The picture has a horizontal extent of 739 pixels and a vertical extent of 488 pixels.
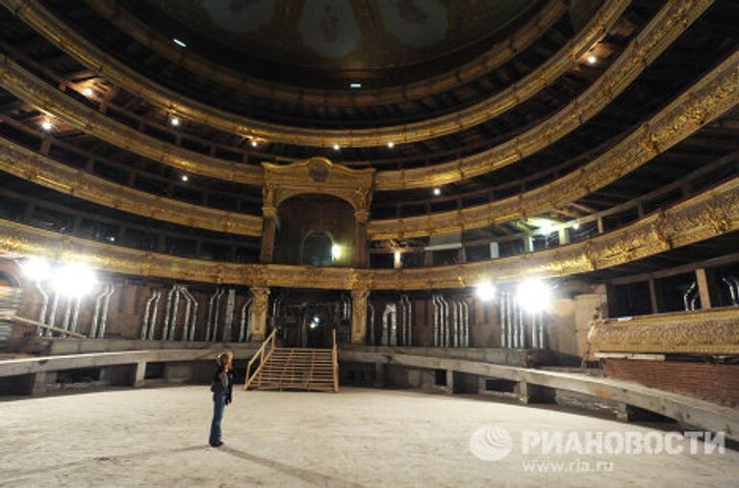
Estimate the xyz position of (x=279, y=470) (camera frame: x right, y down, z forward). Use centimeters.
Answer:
(-119, 299, 496)

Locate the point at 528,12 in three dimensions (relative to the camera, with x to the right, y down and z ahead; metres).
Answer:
(8.08, -11.72, 19.03)

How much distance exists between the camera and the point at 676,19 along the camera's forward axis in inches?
361

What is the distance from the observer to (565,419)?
9023mm

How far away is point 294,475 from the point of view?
4.79 metres

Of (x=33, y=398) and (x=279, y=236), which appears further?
(x=279, y=236)

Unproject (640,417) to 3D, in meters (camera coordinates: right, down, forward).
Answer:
(6.35, 4.06, 8.80)

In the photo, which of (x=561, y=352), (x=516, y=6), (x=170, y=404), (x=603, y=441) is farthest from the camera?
(x=516, y=6)

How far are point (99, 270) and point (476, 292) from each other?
17.3 metres

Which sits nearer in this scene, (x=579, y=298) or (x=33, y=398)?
(x=33, y=398)

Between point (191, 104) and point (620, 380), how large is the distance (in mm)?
20912

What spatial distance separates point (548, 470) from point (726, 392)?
4.90 metres

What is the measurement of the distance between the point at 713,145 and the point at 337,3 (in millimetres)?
19090

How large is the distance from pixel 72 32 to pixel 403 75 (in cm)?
1613

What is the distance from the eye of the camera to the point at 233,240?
21.7 metres

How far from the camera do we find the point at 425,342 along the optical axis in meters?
20.0

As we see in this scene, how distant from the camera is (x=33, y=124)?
15.6 meters

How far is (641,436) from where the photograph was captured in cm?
719

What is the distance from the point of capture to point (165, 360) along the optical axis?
580 inches

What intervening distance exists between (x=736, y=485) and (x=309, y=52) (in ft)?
81.8

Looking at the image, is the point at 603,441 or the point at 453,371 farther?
the point at 453,371

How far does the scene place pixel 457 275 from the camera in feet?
59.8

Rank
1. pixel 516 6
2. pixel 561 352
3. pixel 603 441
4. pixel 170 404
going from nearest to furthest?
1. pixel 603 441
2. pixel 170 404
3. pixel 561 352
4. pixel 516 6
